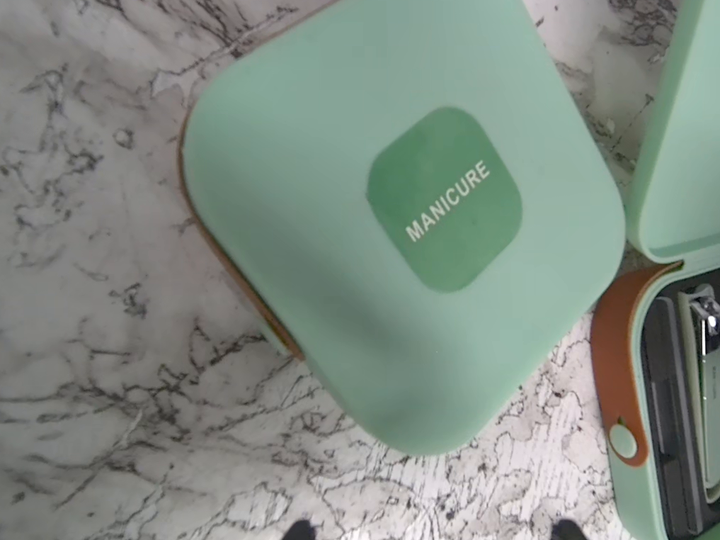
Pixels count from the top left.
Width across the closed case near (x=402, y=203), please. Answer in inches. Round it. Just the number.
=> 4
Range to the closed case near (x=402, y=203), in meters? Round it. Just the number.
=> 0.12
